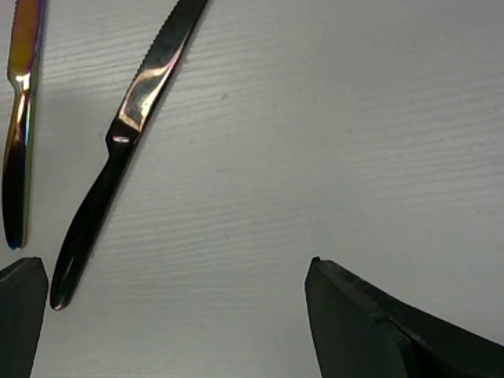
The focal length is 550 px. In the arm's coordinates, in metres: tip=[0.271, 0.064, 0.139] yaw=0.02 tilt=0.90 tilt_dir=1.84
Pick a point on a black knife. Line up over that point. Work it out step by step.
Black knife: pixel (169, 45)
Spot straight below the gripper: (258, 235)
Error right in the picture ~ -0.047 m
Error up in the picture ~ 0.102 m
Picture right, in the arm's axes = (cos(yaw), sin(yaw)) = (cos(0.02), sin(0.02)) = (1.000, 0.020)
Picture up, in the arm's axes = (-sin(yaw), cos(yaw)) = (-0.020, 1.000)
Move = error right * picture right + error up * picture up = -0.047 * (1.000, 0.020) + 0.102 * (-0.020, 1.000) = (-0.049, 0.101) m
New position = tip + move = (0.271, 0.064) + (-0.049, 0.101) = (0.222, 0.165) m
Length of the move = sqrt((-0.049)**2 + 0.101**2) = 0.112 m
Lined up already (within 0.02 m)? 0.112 >= 0.02, so no
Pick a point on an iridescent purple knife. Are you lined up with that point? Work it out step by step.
Iridescent purple knife: pixel (25, 58)
Spot straight below the gripper: (258, 235)
Error right in the picture ~ -0.136 m
Error up in the picture ~ 0.103 m
Picture right, in the arm's axes = (cos(yaw), sin(yaw)) = (cos(0.02), sin(0.02)) = (1.000, 0.020)
Picture up, in the arm's axes = (-sin(yaw), cos(yaw)) = (-0.020, 1.000)
Move = error right * picture right + error up * picture up = -0.136 * (1.000, 0.020) + 0.103 * (-0.020, 1.000) = (-0.138, 0.100) m
New position = tip + move = (0.271, 0.064) + (-0.138, 0.100) = (0.133, 0.164) m
Length of the move = sqrt((-0.138)**2 + 0.100**2) = 0.170 m
Lined up (within 0.02 m)? 0.170 >= 0.02, so no
